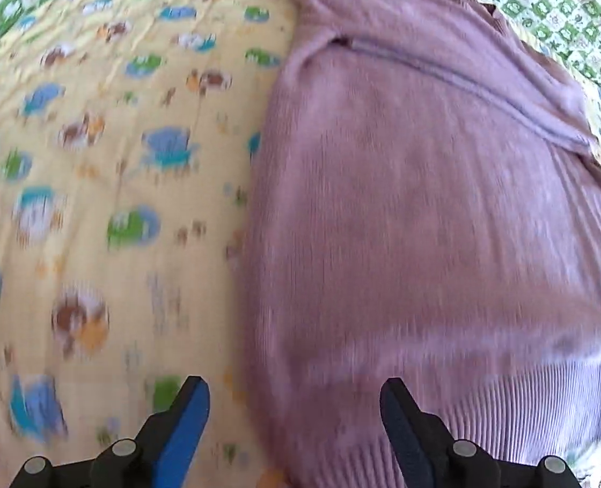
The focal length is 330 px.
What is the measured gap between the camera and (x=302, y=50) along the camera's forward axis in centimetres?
22.5

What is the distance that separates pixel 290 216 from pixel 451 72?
26.2 cm

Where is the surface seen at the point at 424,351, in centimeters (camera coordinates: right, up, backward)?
(6.5, -5.4, -15.8)

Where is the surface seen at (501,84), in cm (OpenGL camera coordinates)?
(24.5, 20.8, -31.9)

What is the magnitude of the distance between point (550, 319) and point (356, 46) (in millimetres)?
273

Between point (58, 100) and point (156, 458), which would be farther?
point (58, 100)

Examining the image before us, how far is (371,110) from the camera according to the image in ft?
0.723

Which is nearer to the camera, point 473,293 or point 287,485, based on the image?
point 287,485

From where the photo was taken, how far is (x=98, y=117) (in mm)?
179

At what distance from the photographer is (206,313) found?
15.1 centimetres

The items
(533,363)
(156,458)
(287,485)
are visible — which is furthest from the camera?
(533,363)

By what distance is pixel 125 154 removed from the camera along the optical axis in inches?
6.87

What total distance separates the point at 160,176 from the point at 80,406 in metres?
0.130

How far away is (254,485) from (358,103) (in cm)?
24.4

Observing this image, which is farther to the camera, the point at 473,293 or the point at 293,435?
the point at 473,293

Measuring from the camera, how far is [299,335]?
0.483 feet

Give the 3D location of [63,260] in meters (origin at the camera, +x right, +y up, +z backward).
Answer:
(-0.122, -0.003, -0.139)

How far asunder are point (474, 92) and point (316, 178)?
0.242m

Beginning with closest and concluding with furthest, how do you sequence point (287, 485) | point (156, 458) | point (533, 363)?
point (156, 458)
point (287, 485)
point (533, 363)

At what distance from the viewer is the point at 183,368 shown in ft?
0.453

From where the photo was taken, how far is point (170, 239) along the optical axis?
0.161m

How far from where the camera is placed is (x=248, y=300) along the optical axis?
15.5 cm

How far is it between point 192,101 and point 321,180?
110 mm
